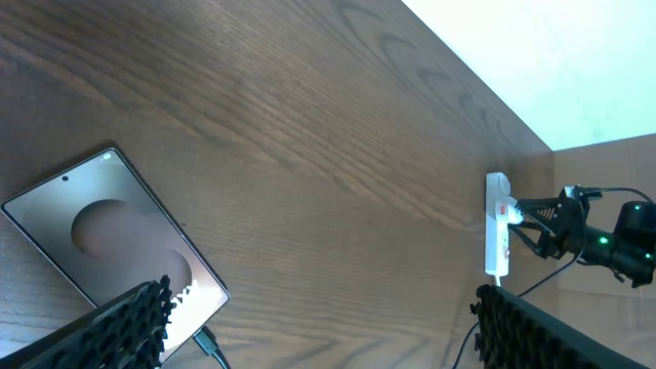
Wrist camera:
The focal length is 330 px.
Operator: Sideways adjustment for the phone at column 92, row 215? (in centimetres)
Robot: The left/right displacement of the phone at column 92, row 215 relative to the tool tip is 17.5cm left.
Operator: Advance the TCP 20cm along its approach direction: would it remain short of the phone at column 92, row 215? Return a boolean.
Robot: false
